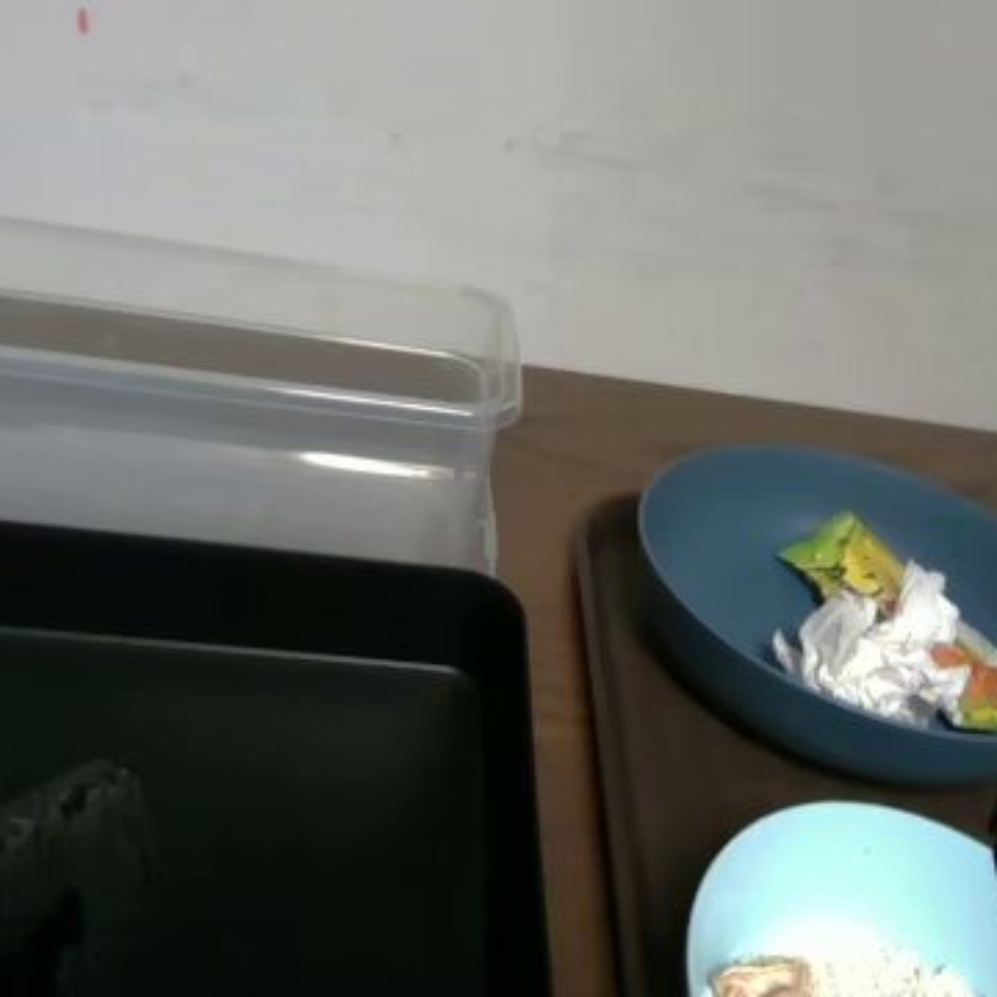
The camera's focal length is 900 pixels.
Suppose the bowl at (x=740, y=499) gets bumped rightward in the photo. Does that move it toward the centre? -> no
Pushing the brown tray at (x=696, y=776) rightward: does that bring it nearer the image centre? -> no
